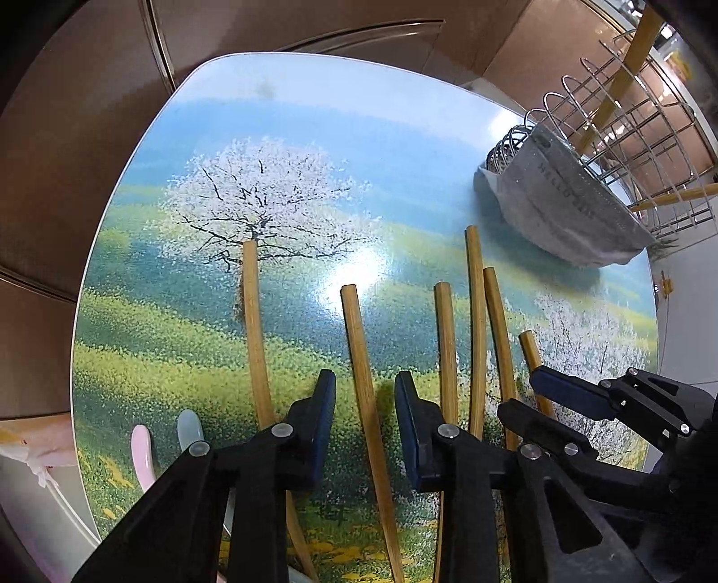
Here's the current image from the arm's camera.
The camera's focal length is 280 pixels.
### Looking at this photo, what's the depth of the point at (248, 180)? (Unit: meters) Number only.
0.143

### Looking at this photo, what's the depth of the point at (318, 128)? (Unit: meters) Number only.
0.159

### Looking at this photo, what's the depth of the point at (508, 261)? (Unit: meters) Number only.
0.167

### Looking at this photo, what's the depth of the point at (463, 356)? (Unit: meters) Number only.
0.148

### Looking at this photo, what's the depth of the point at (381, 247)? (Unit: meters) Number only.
0.150

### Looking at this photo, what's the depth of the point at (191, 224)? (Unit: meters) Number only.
0.132

